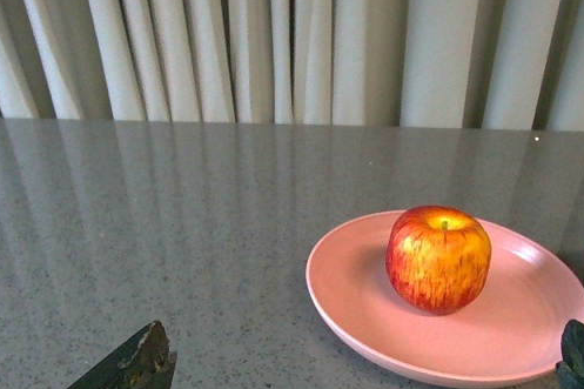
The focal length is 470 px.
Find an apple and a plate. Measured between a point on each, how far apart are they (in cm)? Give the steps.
Apple: at (438, 254), depth ≈ 29.9 cm
Plate: at (501, 342), depth ≈ 30.9 cm
Gap in the image plane ≈ 7.4 cm
Depth gap = 30.9 − 29.9 = 1.0 cm
Distance = √(gap in the image plane² + depth gap²) = √(7.4² + 1.0²) = 7.5 cm
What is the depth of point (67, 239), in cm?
42.4
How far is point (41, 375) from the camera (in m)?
0.283
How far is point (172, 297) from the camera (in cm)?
35.3
